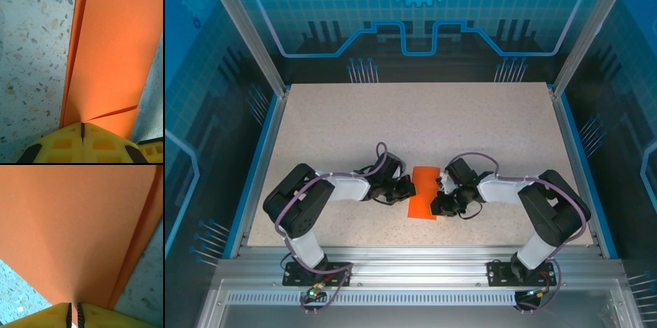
[request] Checking: how far is the sheet near [71, 223] from my camera right now? A rough figure will do. Write numbers in words.
[reply] Eight centimetres
[request] In the wrist cam view, is the sheet near [71, 223] up or down from where the gripper points, and by how much? A rough figure will do. Write numbers in words.
[reply] Up: five centimetres
